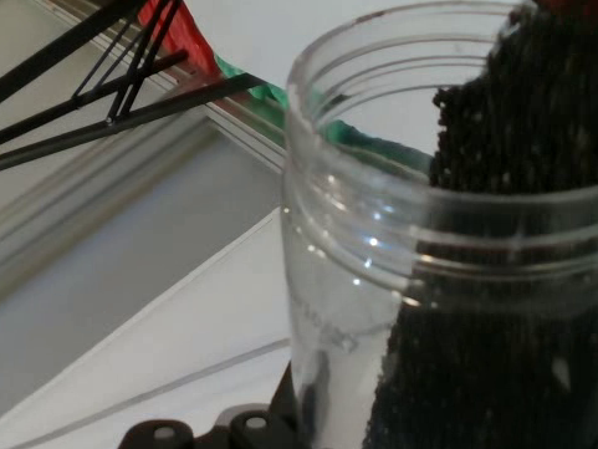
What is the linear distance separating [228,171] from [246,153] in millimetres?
35

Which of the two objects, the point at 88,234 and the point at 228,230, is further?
the point at 88,234

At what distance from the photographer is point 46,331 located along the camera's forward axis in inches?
35.50

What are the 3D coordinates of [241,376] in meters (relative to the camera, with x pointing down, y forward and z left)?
(0.144, 0.708, 0.054)

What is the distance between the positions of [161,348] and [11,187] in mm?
479

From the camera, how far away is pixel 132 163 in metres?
1.049

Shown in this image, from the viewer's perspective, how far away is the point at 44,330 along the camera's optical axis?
2.974ft

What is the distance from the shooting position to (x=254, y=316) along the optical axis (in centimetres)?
76.0

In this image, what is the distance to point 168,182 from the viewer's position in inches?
40.90

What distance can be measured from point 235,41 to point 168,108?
0.402ft

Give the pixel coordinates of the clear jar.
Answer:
(471, 268)

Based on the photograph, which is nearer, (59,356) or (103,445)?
(103,445)

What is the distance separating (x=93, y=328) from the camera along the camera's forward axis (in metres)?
0.864

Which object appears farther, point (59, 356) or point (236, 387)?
point (59, 356)

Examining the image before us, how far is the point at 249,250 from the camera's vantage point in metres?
0.843

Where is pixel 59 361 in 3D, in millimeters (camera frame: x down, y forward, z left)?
(157, 850, 274)

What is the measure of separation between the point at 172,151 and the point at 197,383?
1.434 ft

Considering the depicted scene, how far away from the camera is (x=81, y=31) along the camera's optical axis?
83.1cm
